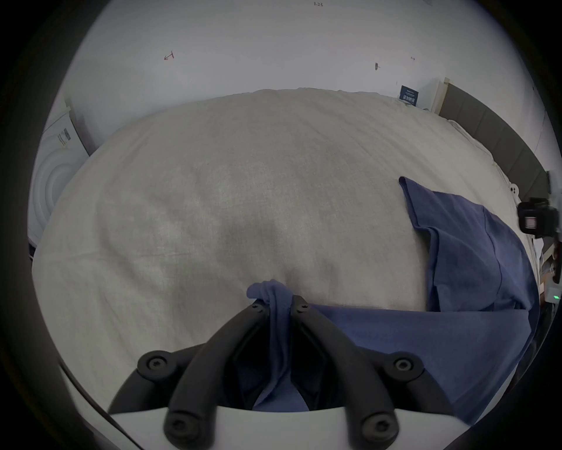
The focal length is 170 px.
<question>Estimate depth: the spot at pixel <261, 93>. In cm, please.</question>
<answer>46.7 cm</answer>
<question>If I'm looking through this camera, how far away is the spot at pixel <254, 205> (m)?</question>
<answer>0.148 m</answer>
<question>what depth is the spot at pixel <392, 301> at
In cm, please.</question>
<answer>9.9 cm</answer>
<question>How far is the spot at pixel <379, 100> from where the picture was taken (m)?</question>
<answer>0.502 m</answer>
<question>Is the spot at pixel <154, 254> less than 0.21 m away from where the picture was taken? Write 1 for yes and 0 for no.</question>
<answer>1</answer>
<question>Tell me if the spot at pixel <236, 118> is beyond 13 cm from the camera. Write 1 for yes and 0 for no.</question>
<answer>1</answer>
